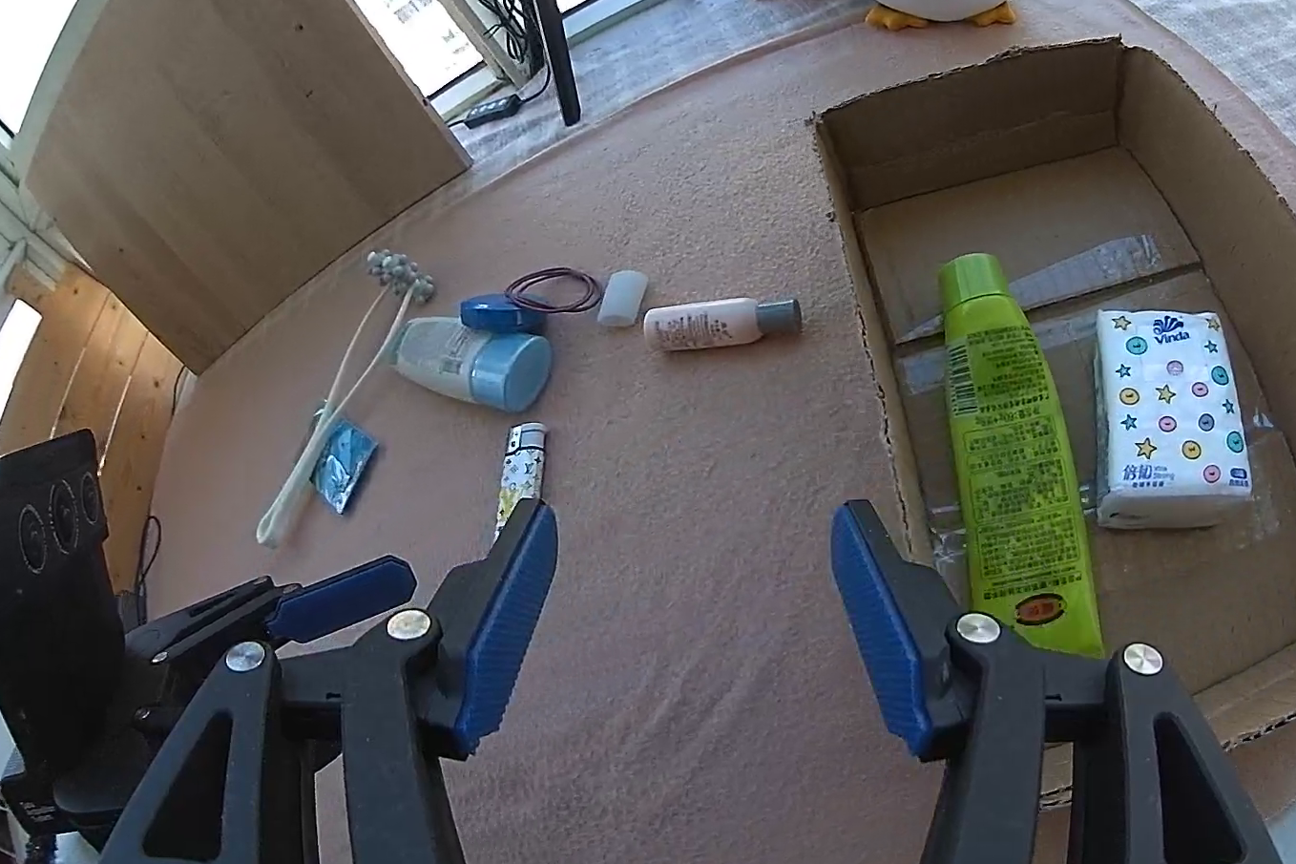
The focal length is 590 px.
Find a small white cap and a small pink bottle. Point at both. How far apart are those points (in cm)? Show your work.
Small white cap: pixel (627, 288), depth ≈ 30.6 cm
Small pink bottle: pixel (717, 323), depth ≈ 26.2 cm
Gap across the image ≈ 4.9 cm
Depth gap = 30.6 − 26.2 = 4.4 cm
Distance = √(gap across the image² + depth gap²) = √(4.9² + 4.4²) = 6.6 cm
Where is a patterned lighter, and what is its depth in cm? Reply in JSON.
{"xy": [526, 439], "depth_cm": 28.4}
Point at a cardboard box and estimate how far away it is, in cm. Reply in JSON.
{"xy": [1077, 163], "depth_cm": 23.3}
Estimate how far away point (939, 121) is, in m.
0.23
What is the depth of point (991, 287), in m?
0.20
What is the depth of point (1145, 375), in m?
0.15
